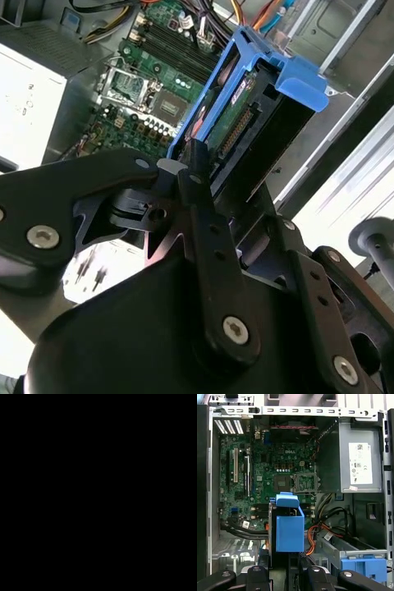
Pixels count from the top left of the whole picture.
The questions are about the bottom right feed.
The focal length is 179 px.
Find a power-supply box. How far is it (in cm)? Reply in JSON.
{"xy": [356, 466], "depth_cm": 33.1}
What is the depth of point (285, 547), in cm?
12.5
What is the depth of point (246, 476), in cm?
38.9
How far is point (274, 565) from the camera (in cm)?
13.3
